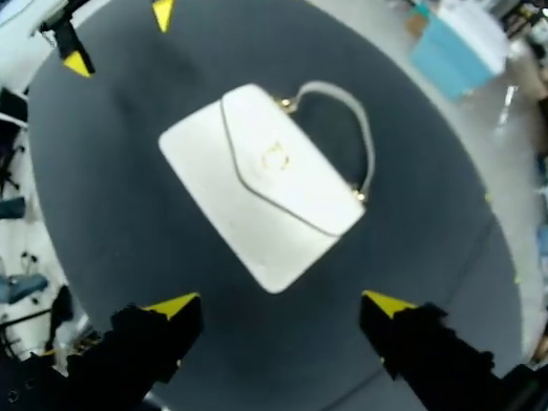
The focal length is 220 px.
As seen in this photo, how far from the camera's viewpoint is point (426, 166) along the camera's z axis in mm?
284

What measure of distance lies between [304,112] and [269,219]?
0.542 ft

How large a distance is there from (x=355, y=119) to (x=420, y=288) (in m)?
0.27

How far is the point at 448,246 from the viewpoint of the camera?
0.27 m

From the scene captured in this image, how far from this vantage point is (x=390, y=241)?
26.8 centimetres

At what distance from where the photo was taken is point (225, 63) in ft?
0.96

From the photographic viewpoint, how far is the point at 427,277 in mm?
264

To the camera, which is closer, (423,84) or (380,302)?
(380,302)

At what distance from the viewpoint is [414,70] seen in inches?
46.98

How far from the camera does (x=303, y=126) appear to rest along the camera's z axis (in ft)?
0.92

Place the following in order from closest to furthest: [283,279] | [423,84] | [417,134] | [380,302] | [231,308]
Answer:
[380,302]
[283,279]
[231,308]
[417,134]
[423,84]

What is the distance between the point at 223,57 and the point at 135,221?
0.920ft

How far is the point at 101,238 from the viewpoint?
0.825 feet

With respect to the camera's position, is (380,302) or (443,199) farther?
(443,199)

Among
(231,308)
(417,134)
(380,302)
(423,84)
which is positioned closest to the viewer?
(380,302)

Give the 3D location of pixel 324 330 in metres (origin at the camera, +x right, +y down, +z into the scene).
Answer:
(0.065, 0.162, 0.250)

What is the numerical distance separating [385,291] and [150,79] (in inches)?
19.13

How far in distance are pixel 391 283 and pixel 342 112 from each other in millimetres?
248

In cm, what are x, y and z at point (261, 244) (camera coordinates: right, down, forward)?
(-1.1, 3.7, 20.5)

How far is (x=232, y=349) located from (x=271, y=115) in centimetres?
28.7

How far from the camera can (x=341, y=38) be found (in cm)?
30.9

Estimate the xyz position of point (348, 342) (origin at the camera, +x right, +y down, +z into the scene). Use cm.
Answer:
(10.0, 18.5, 24.9)

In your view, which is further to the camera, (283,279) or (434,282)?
(434,282)
